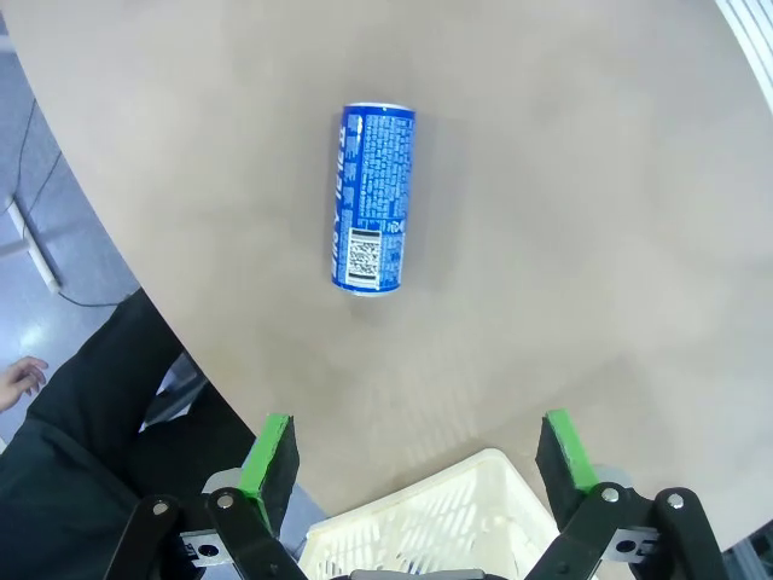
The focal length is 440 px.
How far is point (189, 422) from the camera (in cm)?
81.8
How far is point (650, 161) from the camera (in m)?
0.290
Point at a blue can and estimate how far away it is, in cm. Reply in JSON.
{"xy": [377, 129], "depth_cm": 27.0}
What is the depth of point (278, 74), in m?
0.311
